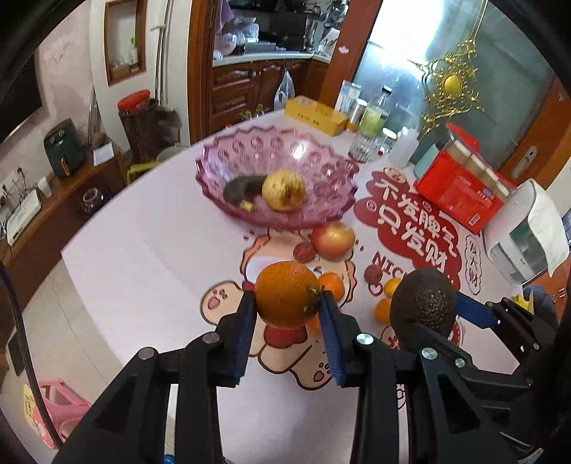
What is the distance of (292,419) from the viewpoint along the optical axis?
213 millimetres

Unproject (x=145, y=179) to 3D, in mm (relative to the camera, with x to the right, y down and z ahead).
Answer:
(-284, -128, 370)

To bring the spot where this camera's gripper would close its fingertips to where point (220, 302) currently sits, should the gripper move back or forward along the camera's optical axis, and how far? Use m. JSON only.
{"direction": "forward", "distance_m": 0.151}

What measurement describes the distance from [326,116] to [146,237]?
1.828 feet

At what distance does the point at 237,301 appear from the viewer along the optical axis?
28.7cm

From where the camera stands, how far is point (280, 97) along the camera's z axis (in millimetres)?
1532

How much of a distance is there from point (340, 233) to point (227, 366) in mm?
271

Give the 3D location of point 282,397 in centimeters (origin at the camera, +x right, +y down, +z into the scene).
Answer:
(-0.2, 19.6, 22.8)

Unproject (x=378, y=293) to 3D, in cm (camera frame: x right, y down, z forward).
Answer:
(15.7, 8.6, 33.6)

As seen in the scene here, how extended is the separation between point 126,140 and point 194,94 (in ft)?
1.897

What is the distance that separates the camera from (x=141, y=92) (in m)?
0.838

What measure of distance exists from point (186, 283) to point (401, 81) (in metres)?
0.802

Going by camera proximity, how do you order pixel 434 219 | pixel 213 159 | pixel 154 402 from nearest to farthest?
pixel 154 402 < pixel 213 159 < pixel 434 219

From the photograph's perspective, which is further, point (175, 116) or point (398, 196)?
point (175, 116)

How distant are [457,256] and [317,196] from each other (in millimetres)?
403

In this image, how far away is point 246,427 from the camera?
19.7cm

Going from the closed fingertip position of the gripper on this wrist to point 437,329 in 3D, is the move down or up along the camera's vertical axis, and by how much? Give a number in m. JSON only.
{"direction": "down", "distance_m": 0.027}

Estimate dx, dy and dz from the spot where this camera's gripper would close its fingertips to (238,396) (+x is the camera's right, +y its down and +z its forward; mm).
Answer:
(-57, 156, 89)

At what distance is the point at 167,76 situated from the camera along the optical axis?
925mm

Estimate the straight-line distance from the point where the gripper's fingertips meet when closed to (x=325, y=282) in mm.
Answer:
168

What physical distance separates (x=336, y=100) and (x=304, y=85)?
1643 millimetres

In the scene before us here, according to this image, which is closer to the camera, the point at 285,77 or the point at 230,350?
the point at 230,350

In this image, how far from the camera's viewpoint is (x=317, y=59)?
1.558 meters

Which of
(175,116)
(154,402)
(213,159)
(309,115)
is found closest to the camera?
(154,402)

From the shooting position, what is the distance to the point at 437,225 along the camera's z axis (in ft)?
1.560

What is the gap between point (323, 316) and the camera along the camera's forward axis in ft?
0.342

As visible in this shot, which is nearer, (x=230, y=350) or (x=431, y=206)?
(x=230, y=350)
